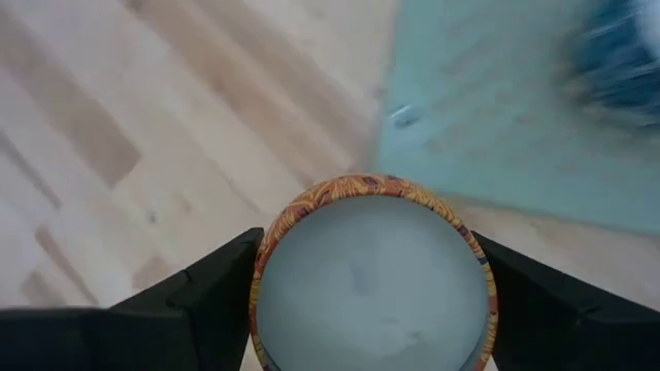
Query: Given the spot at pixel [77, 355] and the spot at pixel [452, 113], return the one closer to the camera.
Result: The spot at pixel [77, 355]
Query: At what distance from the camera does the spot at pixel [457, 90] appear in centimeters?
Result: 28.5 cm
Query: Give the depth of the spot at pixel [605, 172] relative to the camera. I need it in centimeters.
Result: 26.0 cm
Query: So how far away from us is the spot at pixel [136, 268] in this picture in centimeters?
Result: 31.2 cm
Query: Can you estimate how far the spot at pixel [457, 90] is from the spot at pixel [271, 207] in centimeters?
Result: 19.0 cm
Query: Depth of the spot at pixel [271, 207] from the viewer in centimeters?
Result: 29.8 cm
